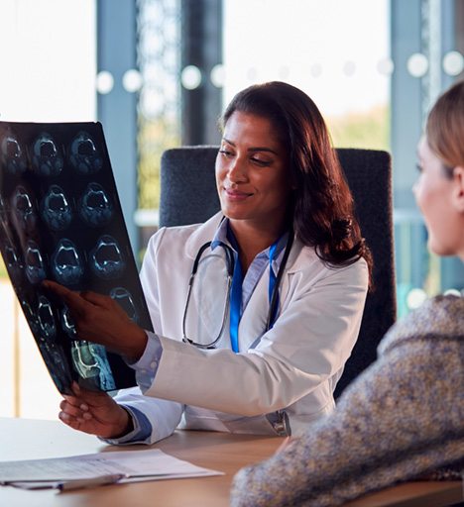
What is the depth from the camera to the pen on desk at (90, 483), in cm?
180.6
